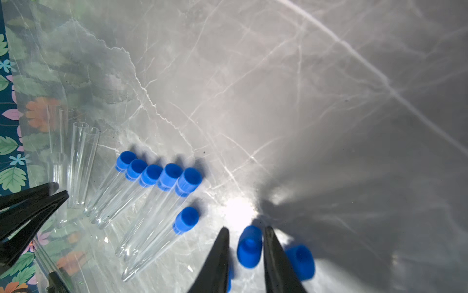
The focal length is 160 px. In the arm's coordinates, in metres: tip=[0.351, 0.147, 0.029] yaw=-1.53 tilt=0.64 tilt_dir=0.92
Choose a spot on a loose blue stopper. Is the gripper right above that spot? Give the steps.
Loose blue stopper: at (249, 246)
Going straight down, the gripper lands at: (243, 235)
Error right in the image: about 0.005 m
Error up in the image: about -0.004 m
Image right, in the arm's axes = (cos(yaw), sin(yaw)) = (cos(-1.53), sin(-1.53)) = (0.041, -0.999)
Image up, in the arm's axes = (-sin(yaw), cos(yaw)) = (0.999, 0.041)
Move = error right * image right + error up * image up = 0.005 * (0.041, -0.999) + (-0.004) * (0.999, 0.041) = (-0.004, -0.005) m
New position = tip + move = (0.351, 0.147) + (-0.004, -0.005) = (0.347, 0.142) m
Distance to move = sqrt((-0.004)^2 + (-0.005)^2) = 0.006 m
Lined up (within 0.02 m)? 0.006 < 0.02, so yes
